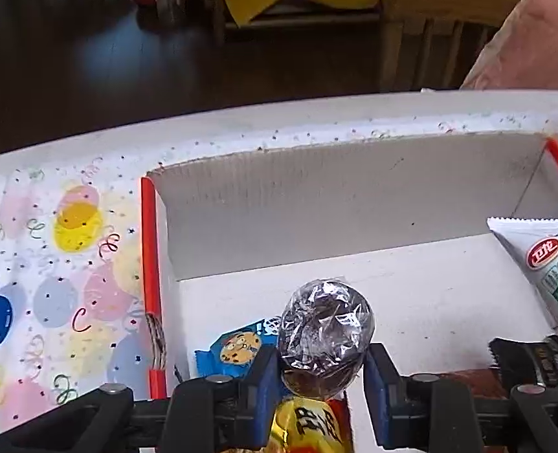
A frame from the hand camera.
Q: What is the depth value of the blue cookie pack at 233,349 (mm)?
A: 275 millimetres.
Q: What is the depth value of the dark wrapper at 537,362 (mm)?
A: 271 millimetres.
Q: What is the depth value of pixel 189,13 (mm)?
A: 2138 millimetres.
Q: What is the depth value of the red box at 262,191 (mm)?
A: 304 millimetres.
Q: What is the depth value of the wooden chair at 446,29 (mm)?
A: 776 millimetres.
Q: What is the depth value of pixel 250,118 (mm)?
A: 474 millimetres.
